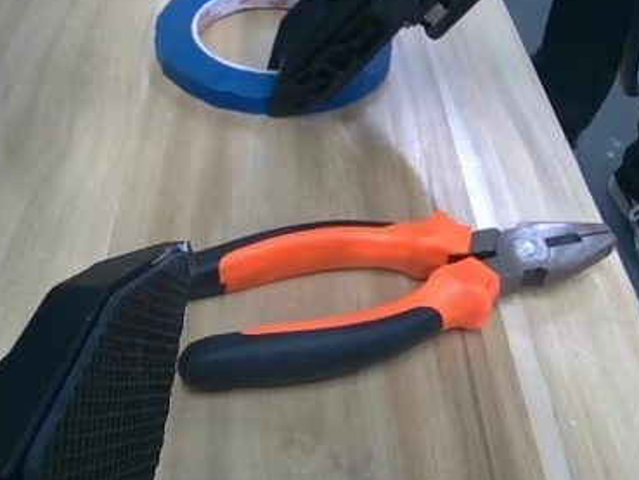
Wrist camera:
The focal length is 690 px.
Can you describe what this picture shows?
A pair of pliers with orange and black handles lies on a wooden surface near a roll of blue tape, with black gripper fingers in view.
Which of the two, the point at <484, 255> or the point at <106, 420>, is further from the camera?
point at <484, 255>
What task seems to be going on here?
A gripper seems to be about to pick up an item from the wooden surface.
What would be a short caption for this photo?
Pliers and tape on a table
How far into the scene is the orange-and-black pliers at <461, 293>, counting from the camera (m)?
0.217
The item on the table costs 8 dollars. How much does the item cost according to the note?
It costs 8 dollars.
